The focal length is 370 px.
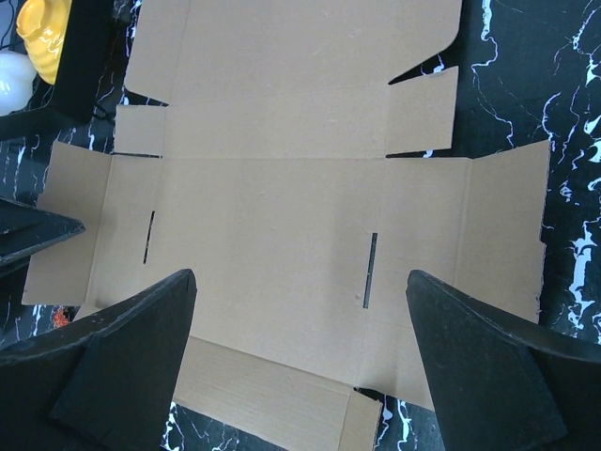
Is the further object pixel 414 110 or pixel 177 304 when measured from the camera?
pixel 414 110

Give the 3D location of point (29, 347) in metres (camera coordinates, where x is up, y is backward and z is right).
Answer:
(-0.024, -0.074, -0.056)

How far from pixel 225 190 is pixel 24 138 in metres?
0.419

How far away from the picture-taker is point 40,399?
6.2 centimetres

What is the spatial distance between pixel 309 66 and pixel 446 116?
0.137 metres

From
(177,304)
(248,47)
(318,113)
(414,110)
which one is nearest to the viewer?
(177,304)

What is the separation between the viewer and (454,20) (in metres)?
0.282

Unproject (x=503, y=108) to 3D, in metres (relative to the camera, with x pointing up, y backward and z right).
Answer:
(0.086, -0.258, 0.141)

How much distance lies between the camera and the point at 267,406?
1.008ft

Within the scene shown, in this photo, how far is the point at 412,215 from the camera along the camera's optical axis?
0.908 ft

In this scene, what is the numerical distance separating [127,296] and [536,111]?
1.385 ft

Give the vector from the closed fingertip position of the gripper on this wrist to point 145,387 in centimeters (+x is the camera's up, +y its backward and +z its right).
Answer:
(-2.4, 4.8, -4.2)

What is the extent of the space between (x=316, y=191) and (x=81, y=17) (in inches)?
14.69

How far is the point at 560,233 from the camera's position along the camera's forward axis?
234 millimetres

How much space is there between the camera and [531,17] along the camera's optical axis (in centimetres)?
25.8

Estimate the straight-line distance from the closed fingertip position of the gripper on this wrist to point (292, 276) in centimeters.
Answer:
16.8

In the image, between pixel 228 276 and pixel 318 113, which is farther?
pixel 228 276

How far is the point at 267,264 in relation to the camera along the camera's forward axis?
1.079 feet

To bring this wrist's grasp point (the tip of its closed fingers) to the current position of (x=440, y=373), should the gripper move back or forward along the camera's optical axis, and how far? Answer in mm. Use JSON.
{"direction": "back", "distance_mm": 37}

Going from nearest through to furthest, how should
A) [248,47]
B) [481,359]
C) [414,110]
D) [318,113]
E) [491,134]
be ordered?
[481,359] → [491,134] → [414,110] → [318,113] → [248,47]

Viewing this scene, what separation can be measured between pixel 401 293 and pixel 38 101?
0.570 metres

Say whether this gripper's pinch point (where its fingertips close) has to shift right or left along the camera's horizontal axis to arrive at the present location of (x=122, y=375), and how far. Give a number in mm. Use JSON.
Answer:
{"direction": "left", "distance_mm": 43}

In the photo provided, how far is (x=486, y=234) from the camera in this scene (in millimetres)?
252

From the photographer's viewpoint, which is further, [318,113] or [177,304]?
[318,113]

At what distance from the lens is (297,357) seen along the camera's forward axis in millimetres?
302

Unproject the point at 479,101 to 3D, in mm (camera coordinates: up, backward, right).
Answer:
(94, -267, 128)

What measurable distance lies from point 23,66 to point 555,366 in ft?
2.204
